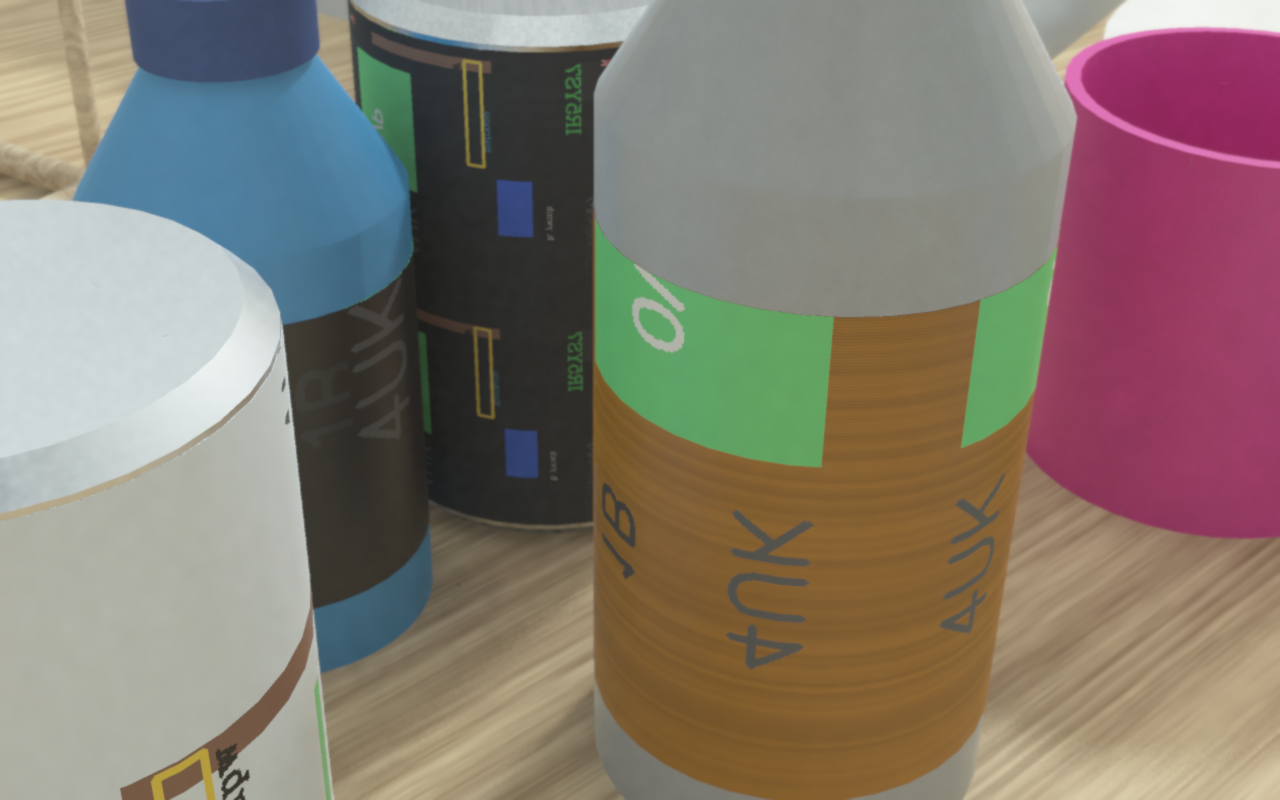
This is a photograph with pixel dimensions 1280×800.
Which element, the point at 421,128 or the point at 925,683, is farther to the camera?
the point at 421,128

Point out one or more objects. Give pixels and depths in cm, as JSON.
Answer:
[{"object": "mug", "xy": [1169, 285], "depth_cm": 33.3}]

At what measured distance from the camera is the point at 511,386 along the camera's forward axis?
331mm

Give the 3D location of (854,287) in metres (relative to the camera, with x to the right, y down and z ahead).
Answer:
(0.028, -0.014, 0.221)

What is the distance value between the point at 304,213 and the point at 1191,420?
0.181m

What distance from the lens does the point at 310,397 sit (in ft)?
0.940

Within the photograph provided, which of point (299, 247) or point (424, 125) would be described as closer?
point (299, 247)

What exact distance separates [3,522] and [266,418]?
3.5 cm

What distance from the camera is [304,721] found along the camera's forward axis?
0.749 feet

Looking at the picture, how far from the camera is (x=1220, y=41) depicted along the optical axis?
378mm

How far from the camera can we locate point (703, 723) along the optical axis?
26.6 cm

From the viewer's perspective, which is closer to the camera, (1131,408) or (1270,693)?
(1270,693)

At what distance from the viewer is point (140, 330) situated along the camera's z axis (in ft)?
0.658

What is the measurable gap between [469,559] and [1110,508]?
5.32 inches

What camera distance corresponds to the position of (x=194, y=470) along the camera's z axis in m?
0.190

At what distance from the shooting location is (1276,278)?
324mm

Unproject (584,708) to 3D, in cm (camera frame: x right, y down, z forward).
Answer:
(-1.0, 5.5, 30.9)
